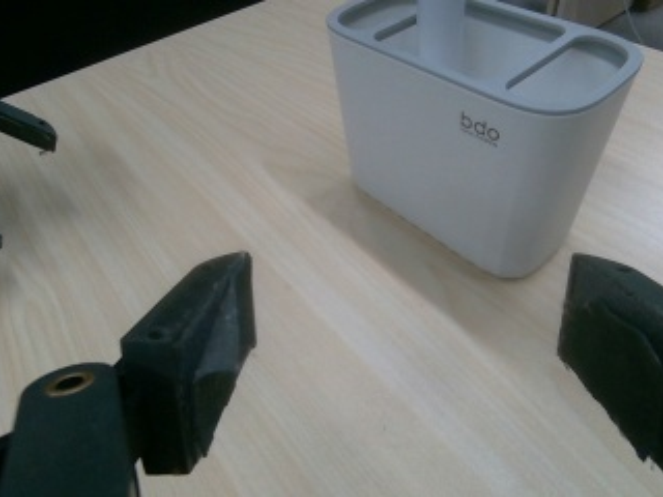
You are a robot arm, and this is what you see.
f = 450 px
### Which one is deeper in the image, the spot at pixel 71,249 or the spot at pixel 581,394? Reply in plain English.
For the spot at pixel 581,394 versus the spot at pixel 71,249, the deeper object is the spot at pixel 71,249.

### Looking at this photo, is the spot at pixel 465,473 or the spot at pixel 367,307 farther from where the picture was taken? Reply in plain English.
Comparing the spot at pixel 465,473 with the spot at pixel 367,307, the object at greater depth is the spot at pixel 367,307.

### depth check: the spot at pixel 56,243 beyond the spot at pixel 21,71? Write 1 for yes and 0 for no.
0

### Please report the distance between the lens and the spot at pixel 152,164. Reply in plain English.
Looking through the camera, the spot at pixel 152,164 is about 363 mm away.

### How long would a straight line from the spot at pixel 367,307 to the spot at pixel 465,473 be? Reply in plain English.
Measured in 3D, the distance from the spot at pixel 367,307 to the spot at pixel 465,473 is 97 mm.

